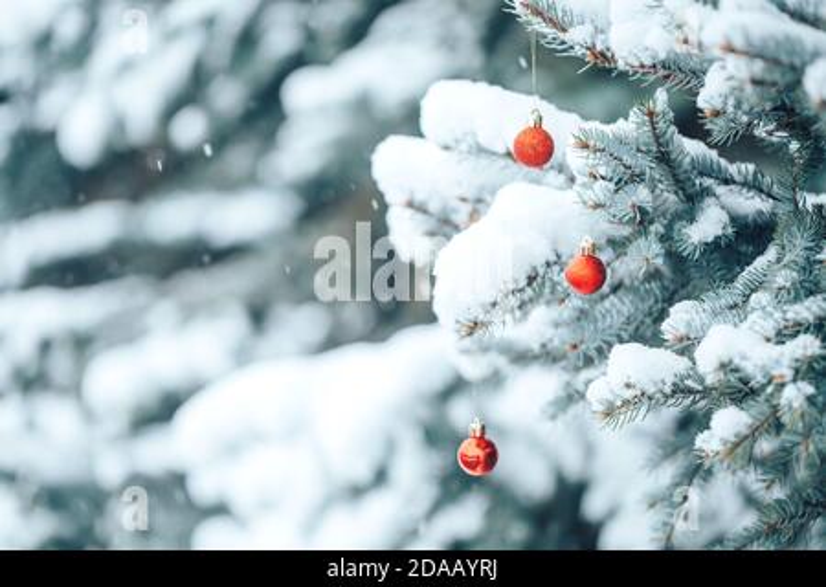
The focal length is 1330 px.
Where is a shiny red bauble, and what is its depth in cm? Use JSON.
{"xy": [478, 452], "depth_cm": 96.1}
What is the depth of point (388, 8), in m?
1.244
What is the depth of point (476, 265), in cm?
90.0
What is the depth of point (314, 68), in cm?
124.2
